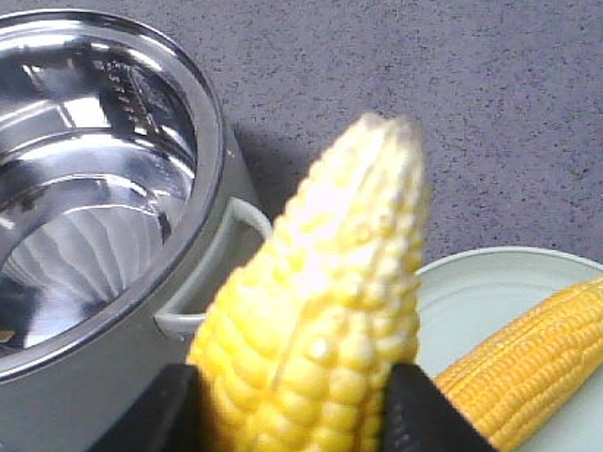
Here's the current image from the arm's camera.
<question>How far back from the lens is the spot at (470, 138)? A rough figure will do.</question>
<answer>52 cm</answer>
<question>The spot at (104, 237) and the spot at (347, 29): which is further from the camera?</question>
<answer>The spot at (347, 29)</answer>
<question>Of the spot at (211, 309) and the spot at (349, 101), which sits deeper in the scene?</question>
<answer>The spot at (349, 101)</answer>
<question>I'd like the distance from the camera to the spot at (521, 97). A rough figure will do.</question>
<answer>53 cm</answer>
